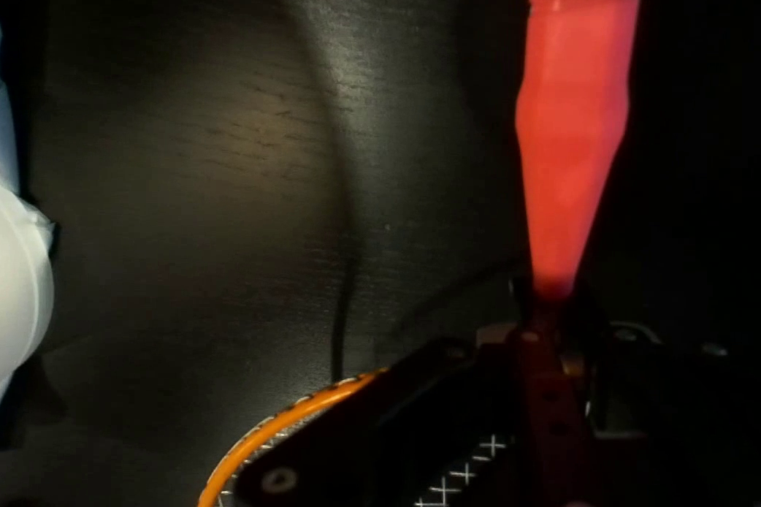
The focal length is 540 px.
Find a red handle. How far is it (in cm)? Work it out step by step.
Pixel: (571, 113)
Opposite edges: (517, 133), (618, 143)
Apparent size = √((618 − 517)² + (143 − 133)²) = 101 px
Physical size ≈ 2.6 cm
Distance from the camera = focal length × physical size / apparent size = 540 × 2.6 / 101 = 13.9 cm
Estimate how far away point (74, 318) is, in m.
0.312
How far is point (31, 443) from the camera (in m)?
0.344
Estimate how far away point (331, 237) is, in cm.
28.4
